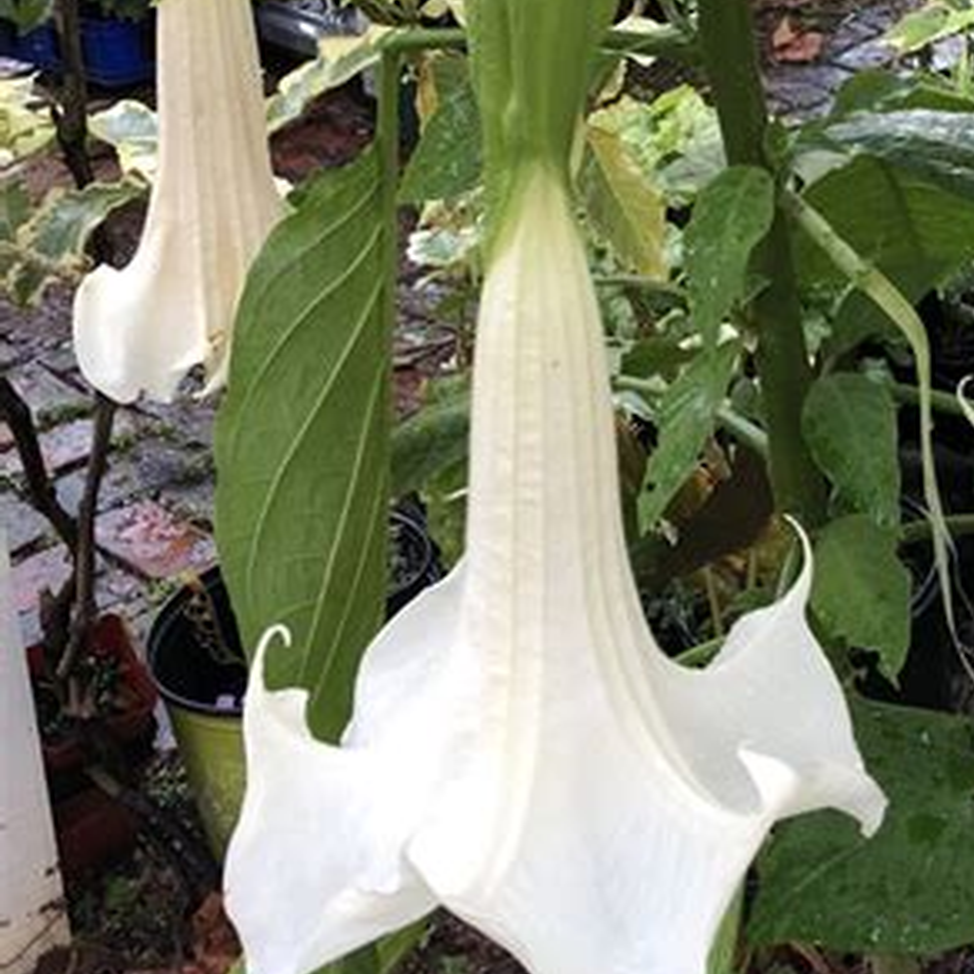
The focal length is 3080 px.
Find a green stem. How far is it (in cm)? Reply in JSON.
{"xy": [772, 255], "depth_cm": 97.4}
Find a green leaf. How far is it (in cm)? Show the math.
Location: (315, 438)
Edge pixels: (315, 725), (328, 178)
Apparent span = sqrt((328 - 315)**2 + (725 - 178)**2) = 547 px
Physical span ~ 16.3 cm
Distance from the camera = focal length * physical span / apparent span = 3080 * 16.3 / 547 = 91.8 cm
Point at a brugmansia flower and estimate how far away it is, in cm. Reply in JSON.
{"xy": [542, 722], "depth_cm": 78.7}
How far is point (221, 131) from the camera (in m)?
0.903
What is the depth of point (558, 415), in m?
0.791
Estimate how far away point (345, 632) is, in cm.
91.1
